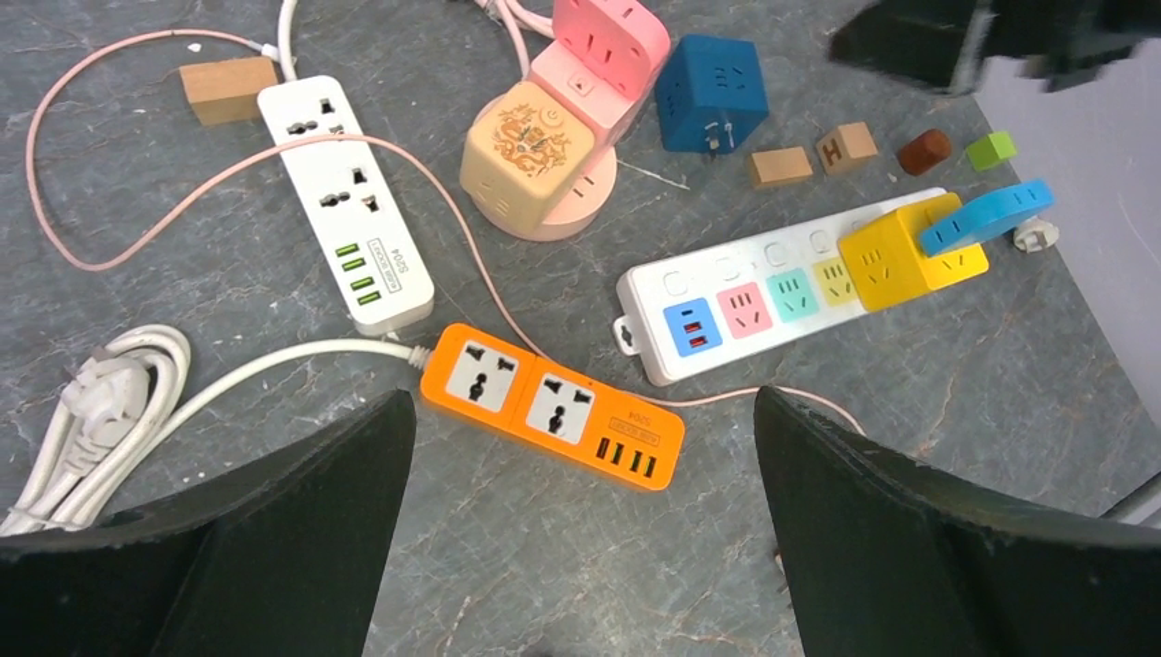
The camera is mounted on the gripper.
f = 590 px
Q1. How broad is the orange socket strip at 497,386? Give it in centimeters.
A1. Roughly 4.9 centimeters.

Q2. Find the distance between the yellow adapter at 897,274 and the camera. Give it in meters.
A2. Roughly 0.396 meters.

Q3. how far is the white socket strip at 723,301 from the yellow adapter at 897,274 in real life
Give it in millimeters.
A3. Roughly 118 millimeters.

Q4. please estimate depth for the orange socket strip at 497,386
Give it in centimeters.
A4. Roughly 34.2 centimeters.

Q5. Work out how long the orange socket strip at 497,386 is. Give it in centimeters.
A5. Roughly 15.8 centimeters.

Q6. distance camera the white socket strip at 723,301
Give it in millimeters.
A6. Roughly 399 millimeters.

